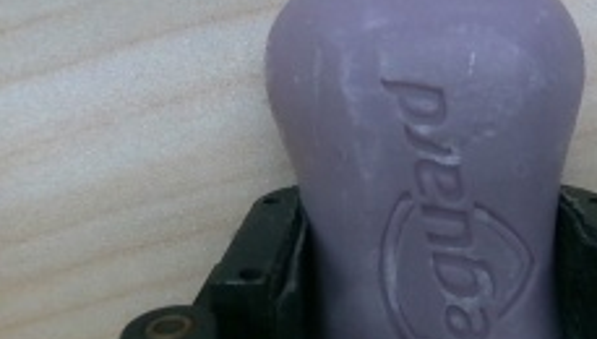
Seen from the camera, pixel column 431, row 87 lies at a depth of 3 in.
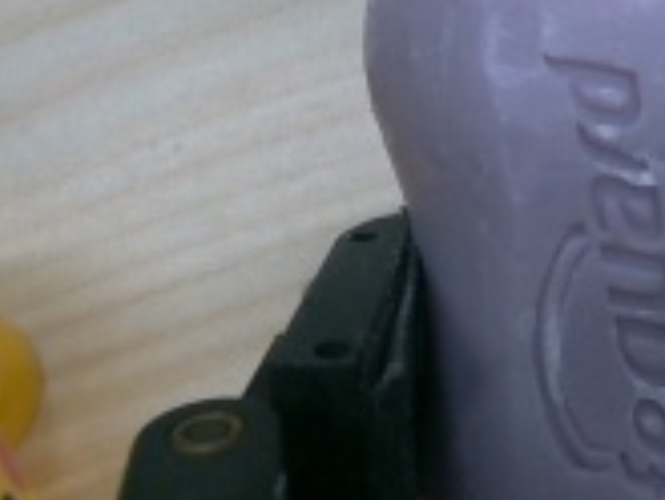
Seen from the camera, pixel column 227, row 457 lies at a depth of 3 in.
